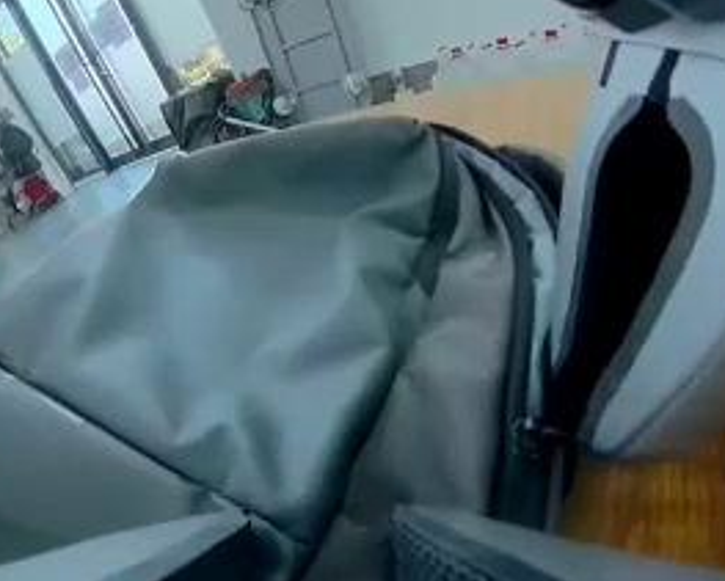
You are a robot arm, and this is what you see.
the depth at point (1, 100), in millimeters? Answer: 3520 mm
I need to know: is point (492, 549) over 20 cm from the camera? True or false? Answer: False
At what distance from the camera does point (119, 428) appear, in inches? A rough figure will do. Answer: 5 in
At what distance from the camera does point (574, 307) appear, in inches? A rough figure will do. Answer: 5 in
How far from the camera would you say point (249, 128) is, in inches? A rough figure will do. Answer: 99 in
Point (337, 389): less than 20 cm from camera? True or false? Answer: True
